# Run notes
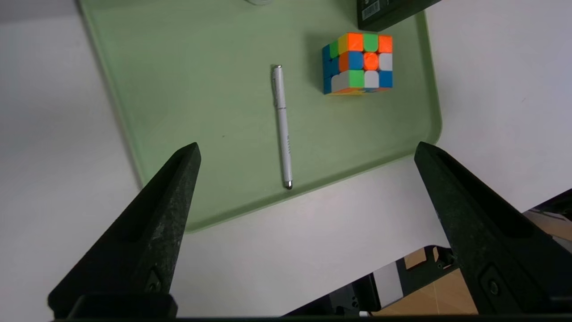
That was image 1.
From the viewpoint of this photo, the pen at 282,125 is 0.330 m away.
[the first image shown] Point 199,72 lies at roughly 0.298 m from the camera.
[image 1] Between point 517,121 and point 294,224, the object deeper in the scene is point 517,121.
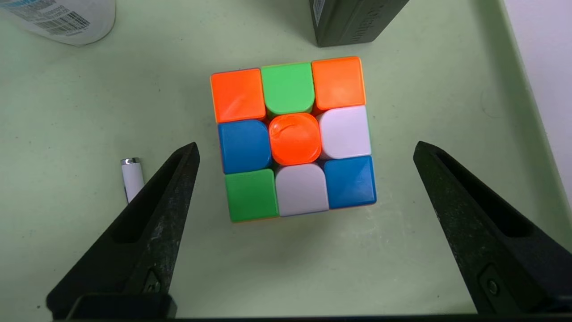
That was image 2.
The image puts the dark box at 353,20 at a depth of 0.128 m.
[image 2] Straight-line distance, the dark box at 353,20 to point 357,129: 0.058 m.
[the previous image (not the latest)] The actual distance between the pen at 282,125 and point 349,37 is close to 0.115 m.
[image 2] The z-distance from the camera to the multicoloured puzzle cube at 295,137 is 0.101 m.
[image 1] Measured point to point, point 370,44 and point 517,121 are 0.341 m apart.
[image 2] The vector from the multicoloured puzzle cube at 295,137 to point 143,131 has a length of 0.099 m.
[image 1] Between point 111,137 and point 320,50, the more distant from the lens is point 320,50.
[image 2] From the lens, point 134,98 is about 0.157 m away.
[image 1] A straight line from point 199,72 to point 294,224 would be 0.201 m long.
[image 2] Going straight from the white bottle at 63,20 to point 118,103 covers 0.044 m.
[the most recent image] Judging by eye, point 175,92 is 0.157 m from the camera.
